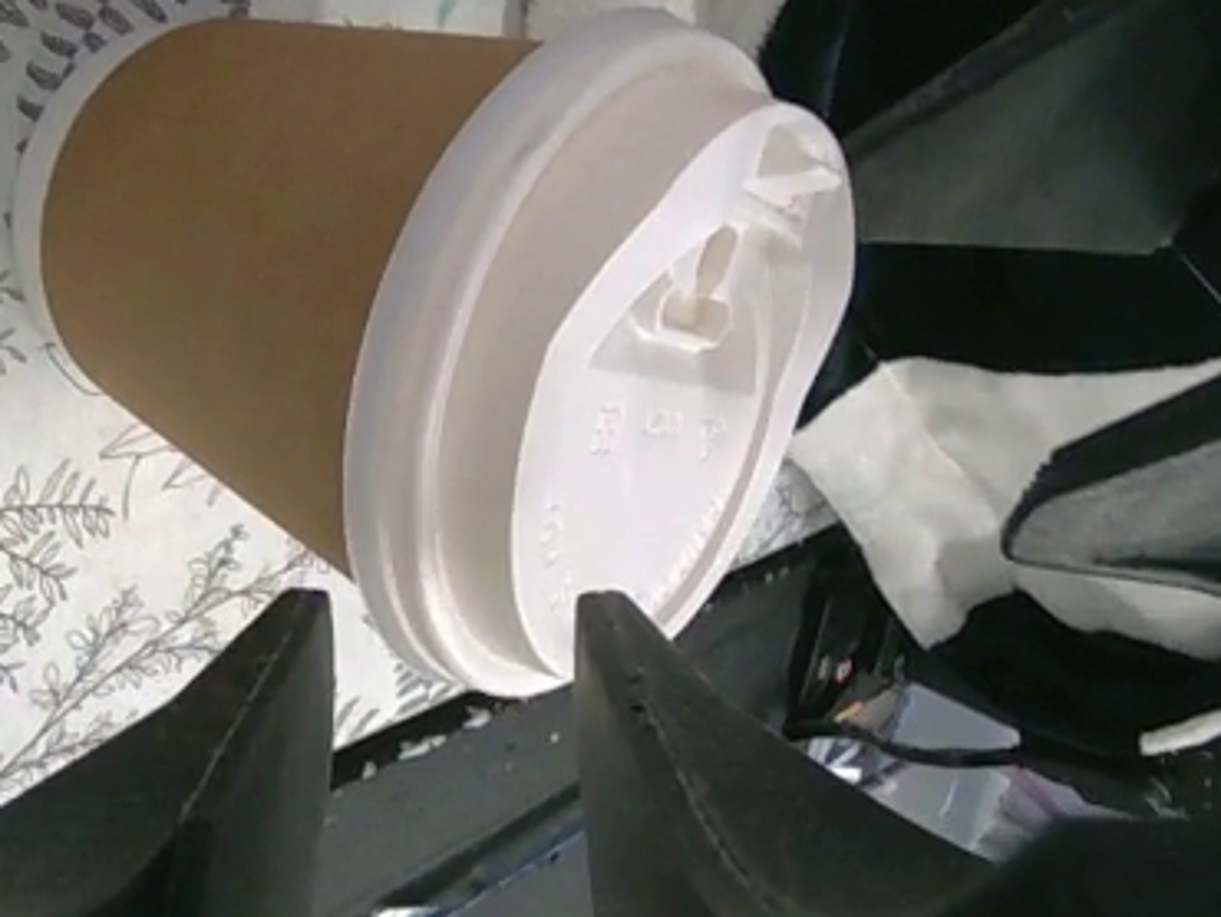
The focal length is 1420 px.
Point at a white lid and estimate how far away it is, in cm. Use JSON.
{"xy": [612, 295], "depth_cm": 15.8}
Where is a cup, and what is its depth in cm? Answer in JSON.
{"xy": [437, 268], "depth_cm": 15.1}
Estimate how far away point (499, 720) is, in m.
0.384
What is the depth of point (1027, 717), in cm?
52.7
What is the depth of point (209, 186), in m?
0.186
